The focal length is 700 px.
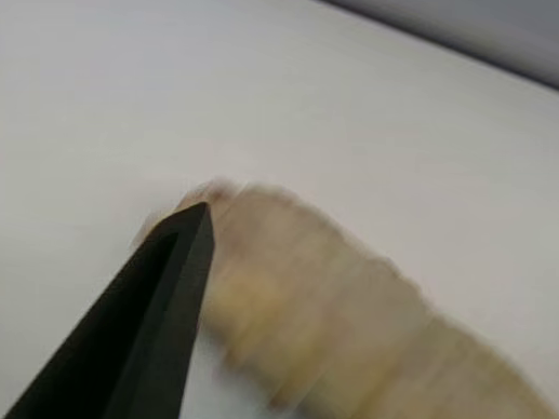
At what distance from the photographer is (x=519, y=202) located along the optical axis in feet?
0.89

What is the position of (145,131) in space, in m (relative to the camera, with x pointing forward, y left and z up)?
(0.281, 0.051, 0.030)

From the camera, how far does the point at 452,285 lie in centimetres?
26.1

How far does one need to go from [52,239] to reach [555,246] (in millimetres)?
192

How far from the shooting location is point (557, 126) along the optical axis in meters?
0.28

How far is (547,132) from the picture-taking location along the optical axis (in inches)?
10.89

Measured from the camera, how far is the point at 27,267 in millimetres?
267

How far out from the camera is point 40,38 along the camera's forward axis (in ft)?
0.96

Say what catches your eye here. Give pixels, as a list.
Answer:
- long bread (383, 370)

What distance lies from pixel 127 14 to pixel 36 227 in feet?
0.31

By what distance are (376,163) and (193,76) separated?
0.08 m

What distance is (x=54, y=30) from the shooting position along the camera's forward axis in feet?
0.96

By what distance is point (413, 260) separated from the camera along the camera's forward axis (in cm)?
26.4

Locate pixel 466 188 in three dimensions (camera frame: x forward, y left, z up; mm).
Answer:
(272, -75, 8)

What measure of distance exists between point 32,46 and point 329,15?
0.389 ft
